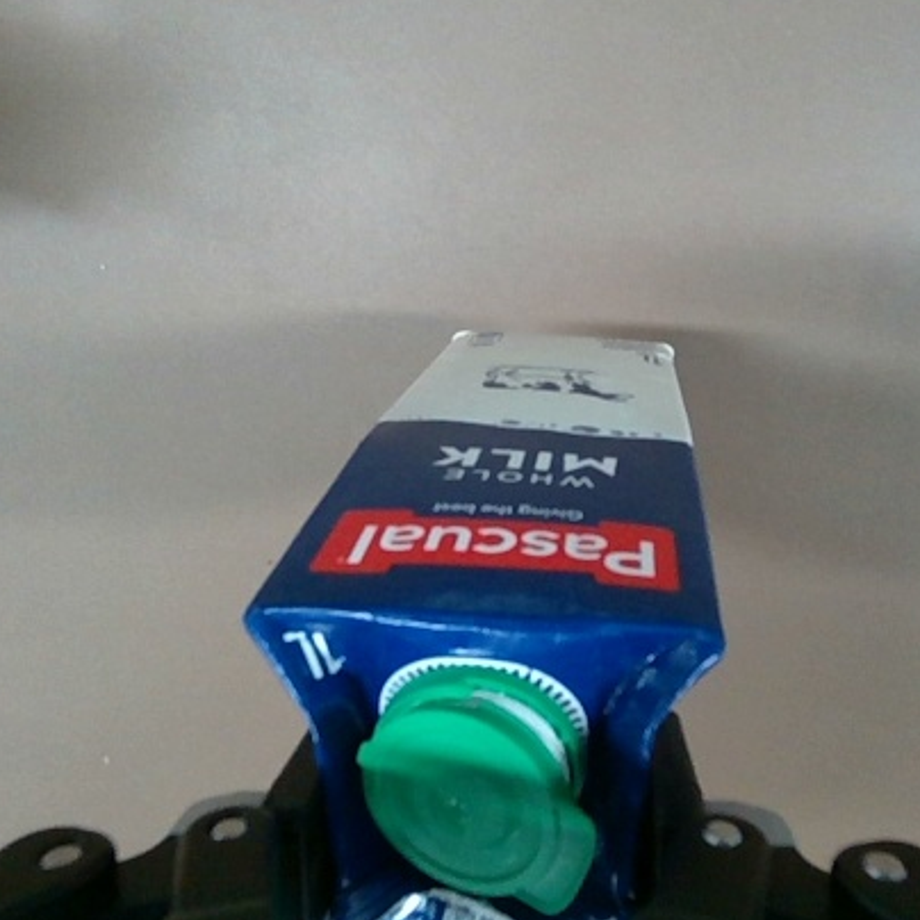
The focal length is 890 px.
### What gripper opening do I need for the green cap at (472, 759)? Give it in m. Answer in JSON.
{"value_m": 0.035}

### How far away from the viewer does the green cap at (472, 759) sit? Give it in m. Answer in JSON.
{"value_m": 0.122}

